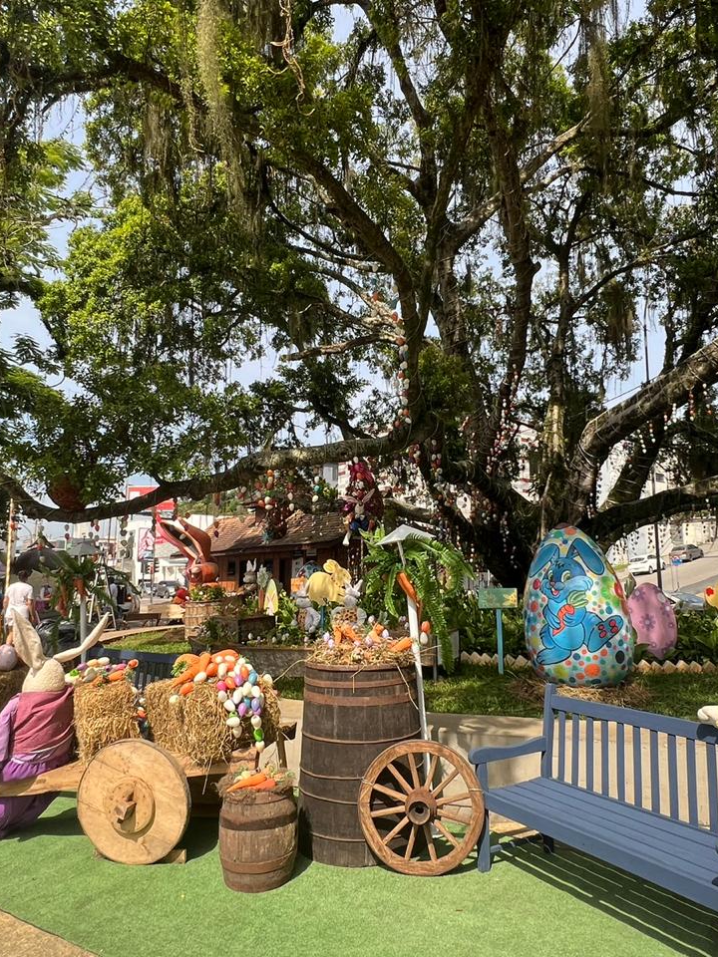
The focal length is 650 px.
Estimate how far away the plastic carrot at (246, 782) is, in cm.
365.2
